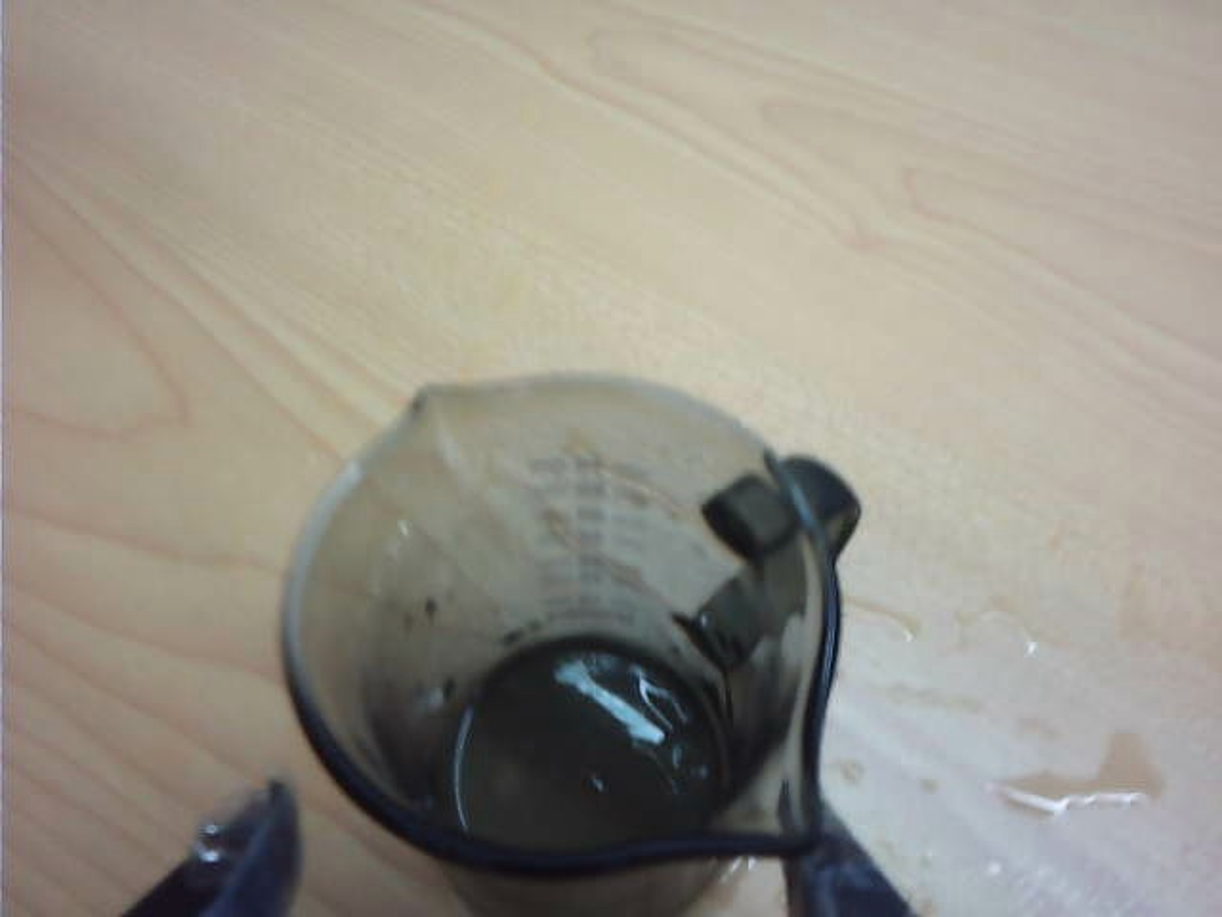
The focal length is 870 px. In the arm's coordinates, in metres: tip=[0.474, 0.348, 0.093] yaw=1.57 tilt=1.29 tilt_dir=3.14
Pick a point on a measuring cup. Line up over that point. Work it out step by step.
Measuring cup: at (569, 755)
Spot straight below the gripper: (556, 912)
Gap right in the picture ≈ 0.001 m
Gap up in the picture ≈ 0.023 m
Picture right, in the arm's axes = (cos(yaw), sin(yaw)) = (cos(1.57), sin(1.57)) = (0.001, 1.000)
Picture up, in the arm's axes = (-sin(yaw), cos(yaw)) = (-1.000, 0.001)
Move = gap right × picture right + gap up × picture up = 0.001 × (0.001, 1.000) + 0.023 × (-1.000, 0.001) = (-0.023, 0.001) m
New position = tip + move = (0.474, 0.348) + (-0.023, 0.001) = (0.451, 0.349) m
Length of the move = √((-0.023)² + 0.001²) = 0.023 m
Lined up to begin with (within 0.02 m)? 0.023 ≥ 0.02, so no
